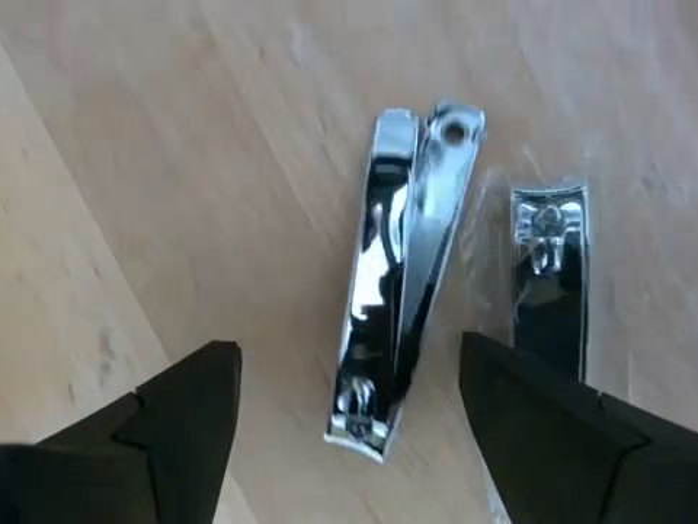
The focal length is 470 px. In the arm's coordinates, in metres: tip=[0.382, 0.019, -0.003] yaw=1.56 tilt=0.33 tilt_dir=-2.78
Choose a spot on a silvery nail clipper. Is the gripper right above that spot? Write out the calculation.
Silvery nail clipper: pixel (396, 277)
Where the gripper would land: (348, 348)
Gap right in the picture ~ 0.011 m
Gap up in the picture ~ 0.017 m
Picture right, in the arm's axes = (cos(yaw), sin(yaw)) = (cos(1.56), sin(1.56)) = (0.011, 1.000)
Picture up, in the arm's axes = (-sin(yaw), cos(yaw)) = (-1.000, 0.011)
Move = gap right * picture right + gap up * picture up = 0.011 * (0.011, 1.000) + 0.017 * (-1.000, 0.011) = (-0.017, 0.011) m
Target = tip + move = (0.382, 0.019) + (-0.017, 0.011) = (0.365, 0.030) m
Length of the move = sqrt((-0.017)**2 + 0.011**2) = 0.02025 m
Lined up (within 0.02 m)? 0.02025 >= 0.02, so no
